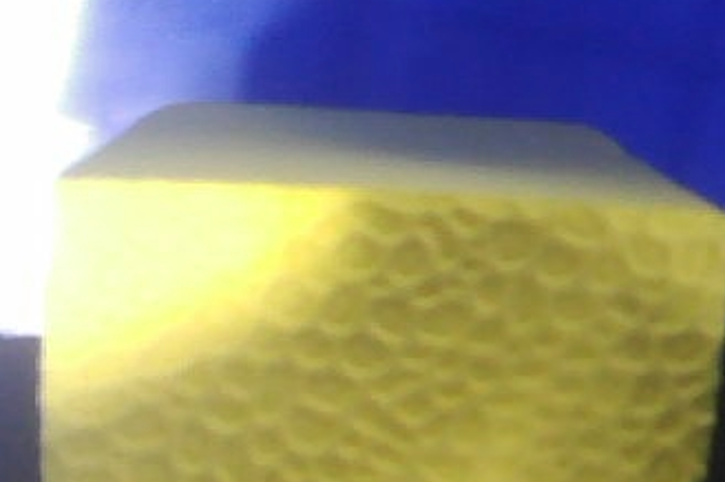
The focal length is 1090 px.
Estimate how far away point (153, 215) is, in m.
0.085
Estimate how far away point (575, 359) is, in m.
0.090
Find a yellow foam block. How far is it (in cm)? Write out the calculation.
Pixel: (379, 368)
Edge pixels: (43, 391), (712, 391)
Size in the image = 712 - 43 = 669 px
Physical size ~ 5.5 cm
Distance from the camera = focal length * physical size / size in the image = 1090 * 5.5 / 669 = 9.0 cm
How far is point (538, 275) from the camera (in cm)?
9.0
